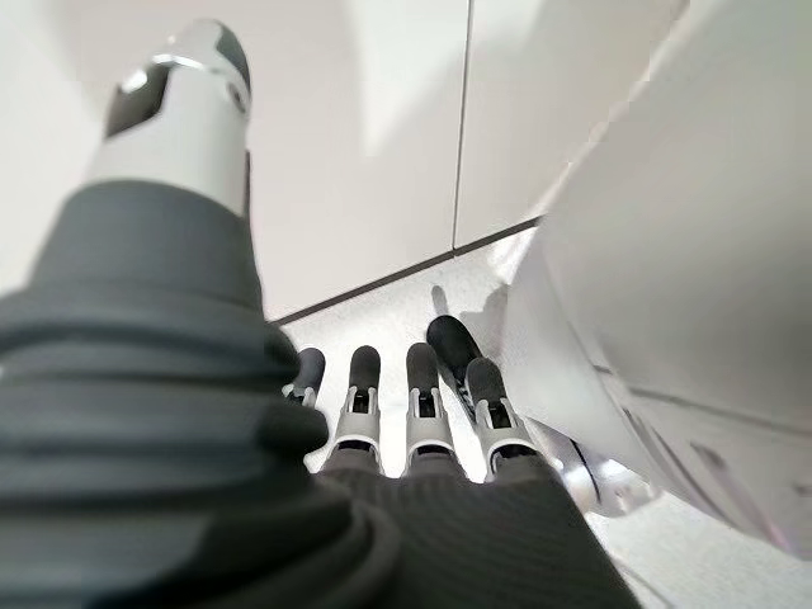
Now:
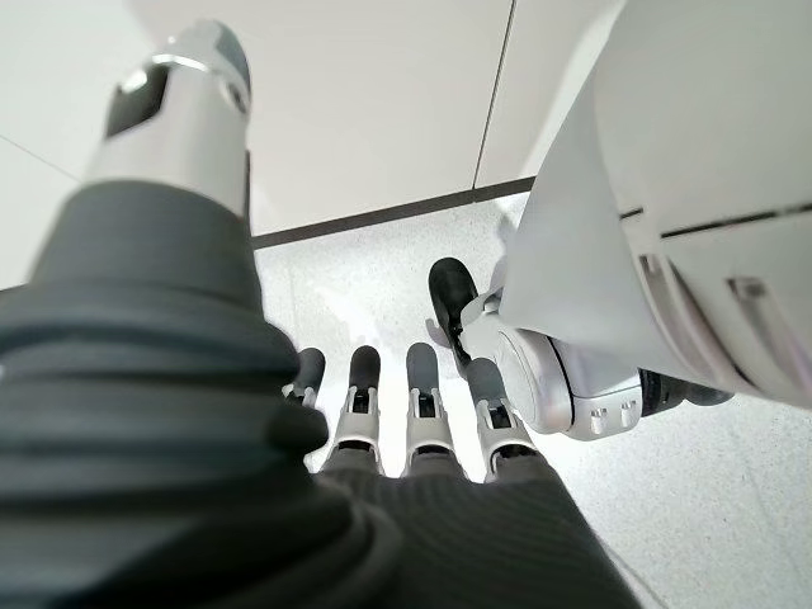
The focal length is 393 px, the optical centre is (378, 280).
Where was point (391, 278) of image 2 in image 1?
[389, 345]
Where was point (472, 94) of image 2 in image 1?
[438, 174]
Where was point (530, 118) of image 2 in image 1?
[496, 182]
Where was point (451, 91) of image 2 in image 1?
[418, 176]
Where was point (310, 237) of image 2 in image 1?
[301, 318]
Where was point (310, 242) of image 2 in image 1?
[302, 323]
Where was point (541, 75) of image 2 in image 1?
[498, 149]
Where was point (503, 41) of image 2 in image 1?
[459, 130]
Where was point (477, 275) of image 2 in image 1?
[474, 330]
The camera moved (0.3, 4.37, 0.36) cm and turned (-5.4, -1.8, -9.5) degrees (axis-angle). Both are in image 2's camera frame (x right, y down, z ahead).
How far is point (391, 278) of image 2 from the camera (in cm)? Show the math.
Same point in image 1: (389, 345)
Lens distortion: small
With the camera's turn undone = (389, 345) rotated by (5.4, 1.8, 9.5) degrees = (393, 310)
Shift in y = 310 - 278 = 32 px
Pixels from centre = 310 - 280 = 30 px
Depth = (focal length * move down - pixels from centre * move ahead) / shift = (393 * 4.37 - 30 * 0.36) / 32 = (1717.41 - 10.8) / 32 = 1706.61 / 32 = 53.3 cm
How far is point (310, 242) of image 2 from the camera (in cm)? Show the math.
Same point in image 1: (302, 323)
Lens distortion: small
With the camera's turn undone = (302, 323) rotated by (5.4, 1.8, 9.5) degrees = (312, 274)
Shift in y = 274 - 242 = 32 px
Pixels from centre = 274 - 280 = -6 px
Depth = (focal length * move down - pixels from centre * move ahead) / shift = (393 * 4.37 - (-6) * 0.36) / 32 = (1717.41 - (-2.16)) / 32 = 1719.57 / 32 = 53.7 cm
